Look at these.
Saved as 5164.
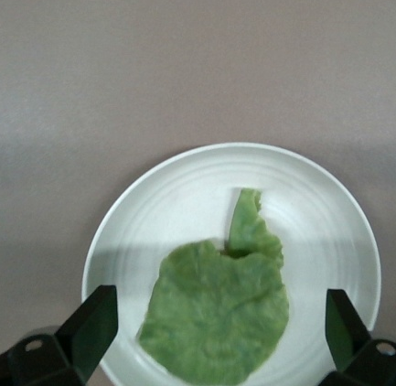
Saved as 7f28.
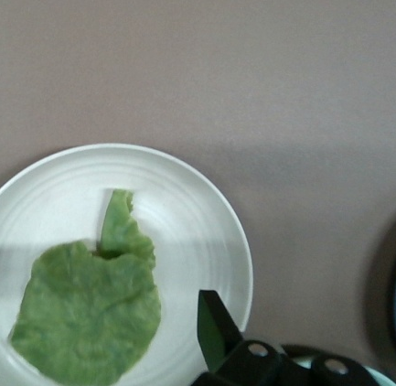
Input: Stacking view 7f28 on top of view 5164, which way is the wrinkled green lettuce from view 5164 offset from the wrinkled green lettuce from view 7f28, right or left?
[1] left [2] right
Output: 2
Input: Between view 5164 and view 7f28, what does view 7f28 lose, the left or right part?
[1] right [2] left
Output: 2
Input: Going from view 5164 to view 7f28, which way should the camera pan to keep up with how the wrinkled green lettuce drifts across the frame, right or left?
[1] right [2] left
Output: 2
